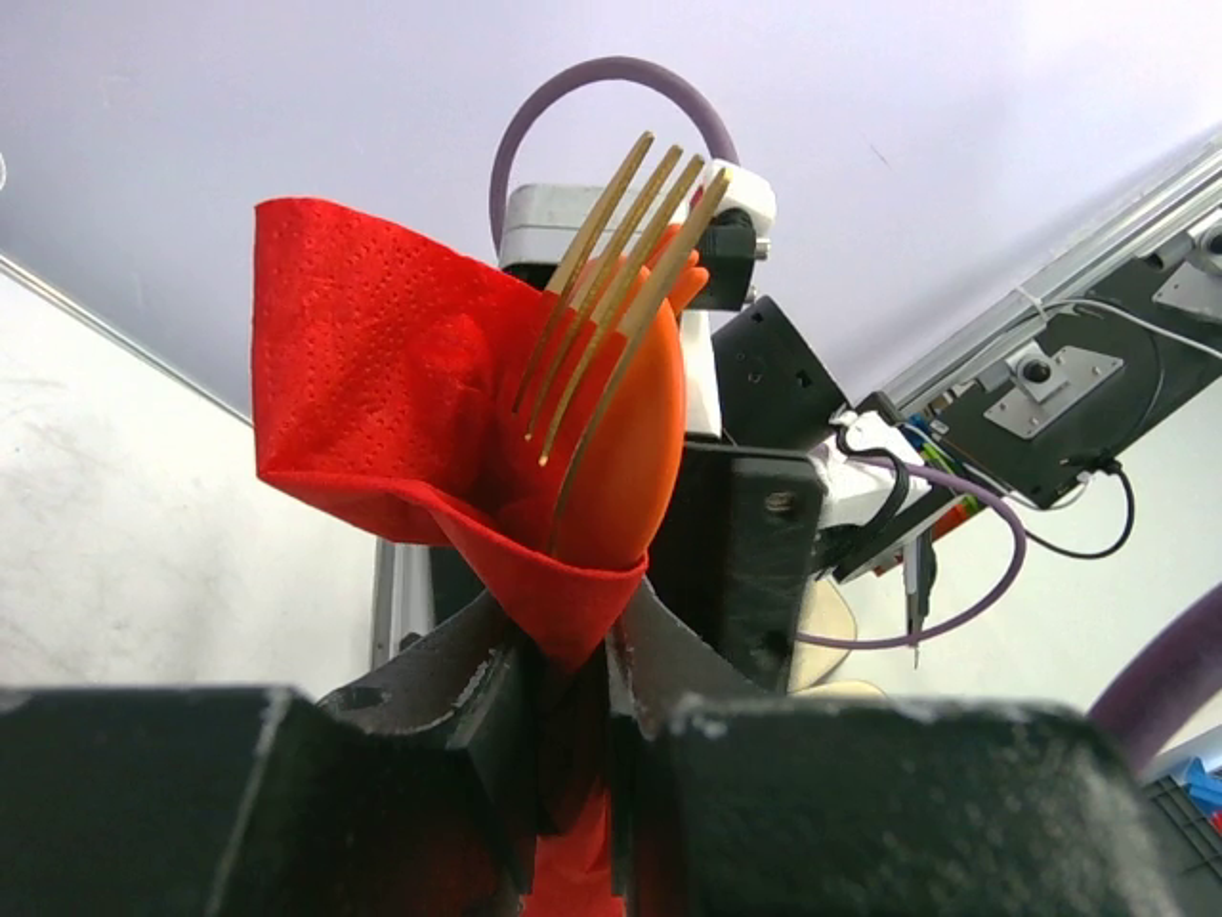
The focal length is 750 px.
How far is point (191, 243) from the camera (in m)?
0.597
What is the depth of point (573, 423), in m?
0.106
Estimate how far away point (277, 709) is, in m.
0.034
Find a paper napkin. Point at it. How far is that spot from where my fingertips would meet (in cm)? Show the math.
Where the fingertips would meet: at (581, 553), depth ≈ 14.9 cm
Paper napkin: at (363, 363), depth ≈ 10.3 cm
Ahead = object depth - fingertip depth = 10.3 - 14.9 = -4.6 cm
Right of the fingertips ≈ -2.8 cm
Down from the fingertips ≈ -3.1 cm
Total distance = √(ahead² + right² + down²) = √((-4.6)² + (-2.8)² + (-3.1)²) = 6.2 cm
